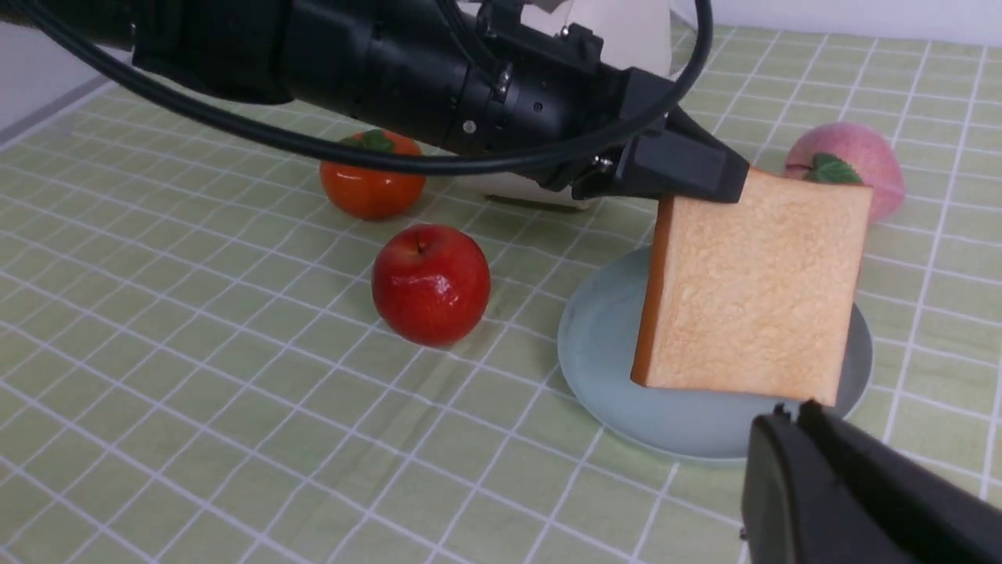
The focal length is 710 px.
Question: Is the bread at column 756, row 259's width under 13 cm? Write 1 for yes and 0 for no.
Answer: 1

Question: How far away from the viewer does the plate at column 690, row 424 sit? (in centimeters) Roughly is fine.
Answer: 41 cm.

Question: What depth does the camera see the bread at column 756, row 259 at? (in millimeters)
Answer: 338 mm.

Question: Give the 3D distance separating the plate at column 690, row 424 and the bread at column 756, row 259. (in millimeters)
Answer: 119 mm.

